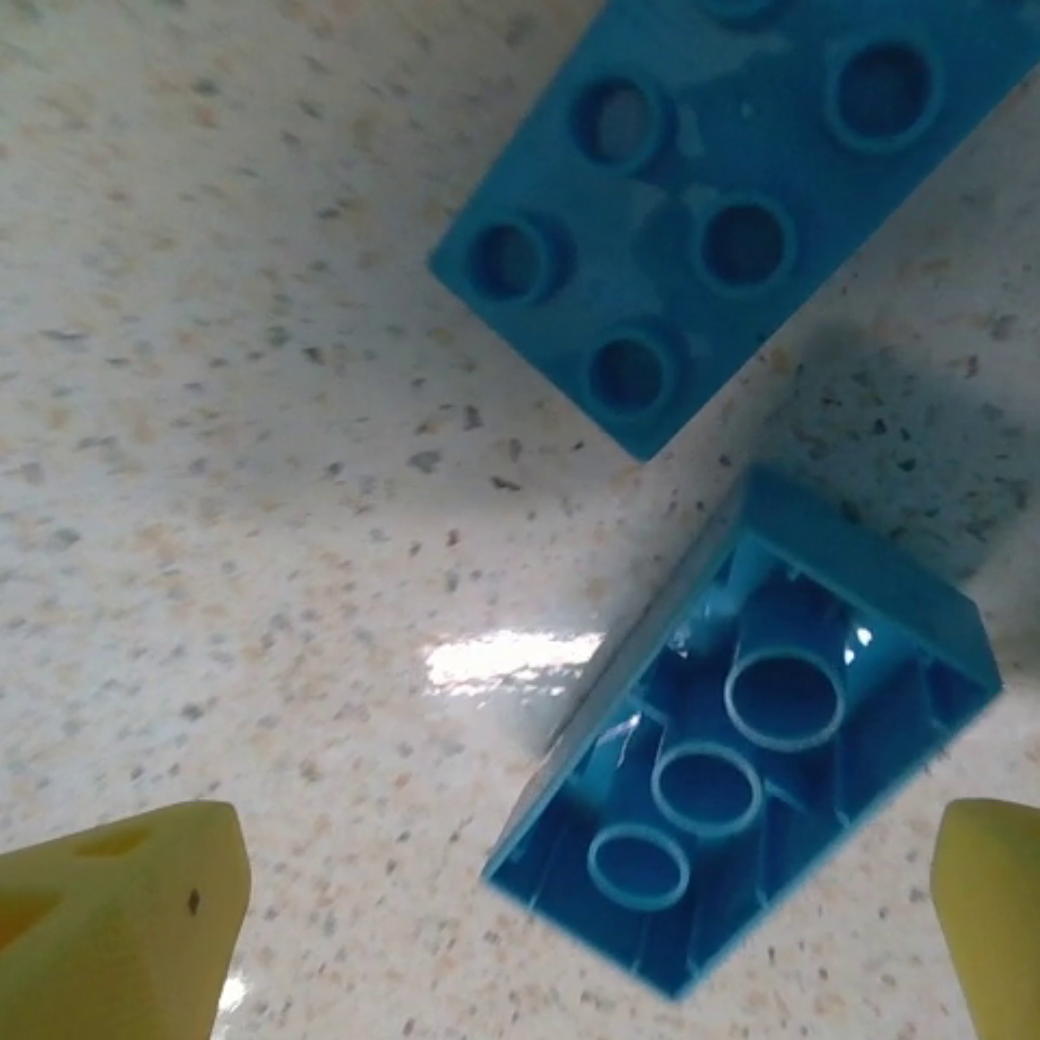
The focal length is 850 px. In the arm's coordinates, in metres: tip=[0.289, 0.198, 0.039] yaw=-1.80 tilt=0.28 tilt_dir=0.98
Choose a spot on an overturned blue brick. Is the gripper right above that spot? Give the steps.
Overturned blue brick: pixel (746, 759)
Spot straight below the gripper: (629, 731)
Offset right in the image ≈ 0.016 m
Offset up in the image ≈ 0.006 m (as if seen from straight overhead; perspective puts the point's pixel below the landing spot)
Image right, in the arm's axes = (cos(yaw), sin(yaw)) = (cos(-1.80), sin(-1.80)) = (-0.227, -0.974)
Image up, in the arm's axes = (-sin(yaw), cos(yaw)) = (0.974, -0.227)
Move = offset right × image right + offset up × image up = 0.016 × (-0.227, -0.974) + 0.006 × (0.974, -0.227) = (0.002, -0.017) m
New position = tip + move = (0.289, 0.198) + (0.002, -0.017) = (0.291, 0.181) m
Length of the move = √(0.002² + (-0.017)²) = 0.017 m
Lined up (within 0.02 m)? 0.017 < 0.02, so yes
